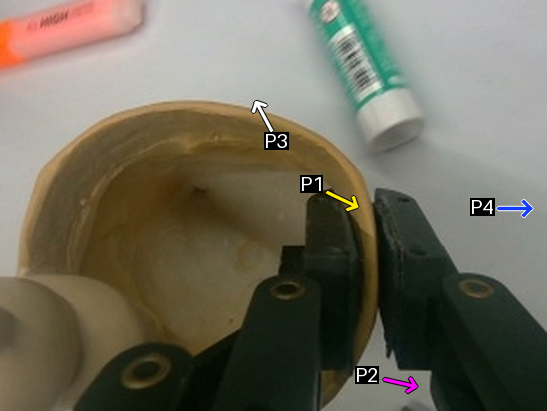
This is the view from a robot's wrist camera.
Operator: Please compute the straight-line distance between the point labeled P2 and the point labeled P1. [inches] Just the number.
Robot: 4
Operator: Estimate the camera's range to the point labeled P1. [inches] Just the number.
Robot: 4
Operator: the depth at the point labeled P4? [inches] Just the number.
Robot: 6
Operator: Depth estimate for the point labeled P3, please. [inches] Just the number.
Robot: 8
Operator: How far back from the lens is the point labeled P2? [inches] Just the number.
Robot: 6
